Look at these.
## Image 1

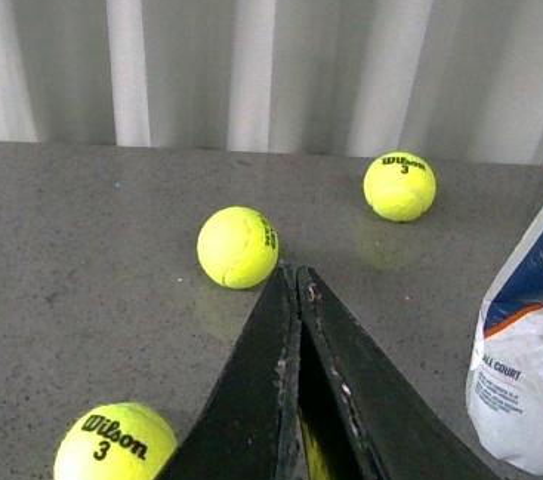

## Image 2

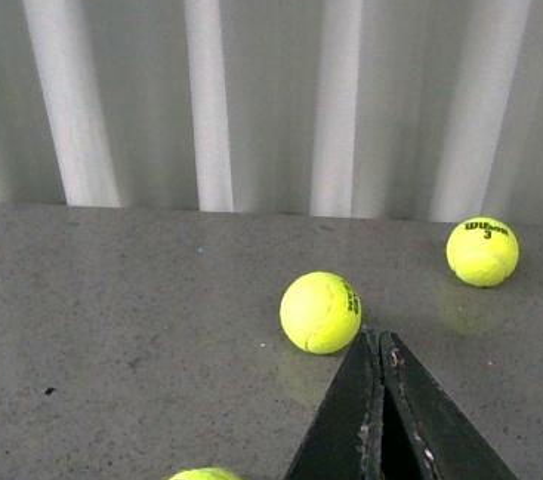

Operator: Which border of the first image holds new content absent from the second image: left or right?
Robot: Right.
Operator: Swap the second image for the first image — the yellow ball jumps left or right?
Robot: Left.
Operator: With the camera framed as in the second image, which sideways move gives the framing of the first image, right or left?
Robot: Right.
